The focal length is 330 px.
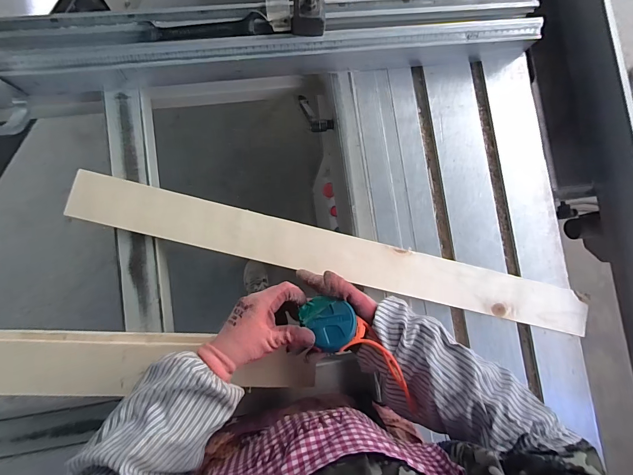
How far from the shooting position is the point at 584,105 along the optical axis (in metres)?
0.57

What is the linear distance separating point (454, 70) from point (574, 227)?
0.36 m

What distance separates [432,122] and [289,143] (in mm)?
832

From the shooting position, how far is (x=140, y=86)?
51.6cm

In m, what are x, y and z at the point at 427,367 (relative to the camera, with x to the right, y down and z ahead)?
(0.124, 0.145, 0.373)

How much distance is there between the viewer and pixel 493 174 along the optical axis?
568 mm

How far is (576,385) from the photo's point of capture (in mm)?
532

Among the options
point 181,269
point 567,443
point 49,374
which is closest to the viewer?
point 567,443

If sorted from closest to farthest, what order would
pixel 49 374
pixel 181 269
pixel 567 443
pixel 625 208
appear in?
pixel 567 443
pixel 49 374
pixel 625 208
pixel 181 269

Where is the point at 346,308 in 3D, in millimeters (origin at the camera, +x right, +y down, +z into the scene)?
(35, 85, 398)

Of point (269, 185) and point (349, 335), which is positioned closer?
point (349, 335)

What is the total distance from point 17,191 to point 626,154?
1.80m

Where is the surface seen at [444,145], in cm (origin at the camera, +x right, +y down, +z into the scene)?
(21.4, -15.5, 55.8)

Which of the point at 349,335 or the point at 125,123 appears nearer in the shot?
the point at 349,335

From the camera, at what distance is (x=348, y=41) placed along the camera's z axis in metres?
0.50

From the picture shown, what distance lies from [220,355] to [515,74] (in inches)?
25.60

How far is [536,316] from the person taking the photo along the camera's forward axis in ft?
1.73

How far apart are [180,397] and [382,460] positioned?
8.32 inches

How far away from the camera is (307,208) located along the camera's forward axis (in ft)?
4.43

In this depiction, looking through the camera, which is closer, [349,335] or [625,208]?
[349,335]

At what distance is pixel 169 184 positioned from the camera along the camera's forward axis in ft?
4.03

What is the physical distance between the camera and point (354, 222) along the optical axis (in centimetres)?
53.6

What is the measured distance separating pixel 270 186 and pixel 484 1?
3.193 feet
